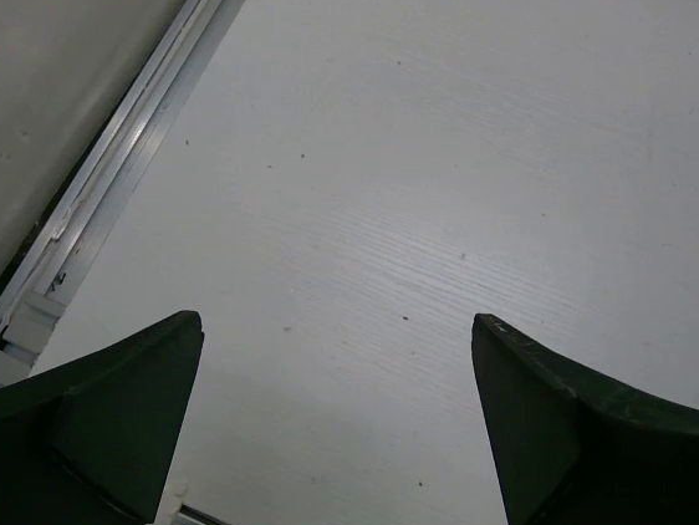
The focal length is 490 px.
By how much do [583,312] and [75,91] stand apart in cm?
44.1

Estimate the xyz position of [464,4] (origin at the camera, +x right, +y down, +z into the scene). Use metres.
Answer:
(0.103, -0.230, 0.435)

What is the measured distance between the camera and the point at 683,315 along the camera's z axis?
1.201ft

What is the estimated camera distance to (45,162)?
1.319ft

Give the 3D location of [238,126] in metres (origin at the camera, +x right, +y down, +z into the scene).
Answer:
(-0.090, -0.110, 0.397)

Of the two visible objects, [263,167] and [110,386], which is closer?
[110,386]

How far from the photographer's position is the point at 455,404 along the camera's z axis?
344 millimetres

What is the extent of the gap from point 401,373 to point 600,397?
27.4 centimetres

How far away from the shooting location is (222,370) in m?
0.35

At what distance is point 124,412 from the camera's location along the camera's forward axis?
0.10m

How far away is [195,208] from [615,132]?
13.73 inches

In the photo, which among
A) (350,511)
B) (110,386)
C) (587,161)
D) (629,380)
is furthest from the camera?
(587,161)

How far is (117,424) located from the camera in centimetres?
10.0

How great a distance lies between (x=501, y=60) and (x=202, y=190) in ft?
0.91

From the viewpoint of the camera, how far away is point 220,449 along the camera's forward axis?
0.33 metres

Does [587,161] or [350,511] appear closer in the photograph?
[350,511]

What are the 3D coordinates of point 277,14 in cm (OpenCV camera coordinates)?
(-6.2, -21.7, 42.7)

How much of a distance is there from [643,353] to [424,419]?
172mm

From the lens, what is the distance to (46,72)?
1.197ft

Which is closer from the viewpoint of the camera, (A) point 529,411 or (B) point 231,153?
(A) point 529,411

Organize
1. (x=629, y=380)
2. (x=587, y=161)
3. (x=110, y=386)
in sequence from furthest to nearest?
1. (x=587, y=161)
2. (x=629, y=380)
3. (x=110, y=386)

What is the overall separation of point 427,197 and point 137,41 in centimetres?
29.5

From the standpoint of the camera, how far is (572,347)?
1.172ft
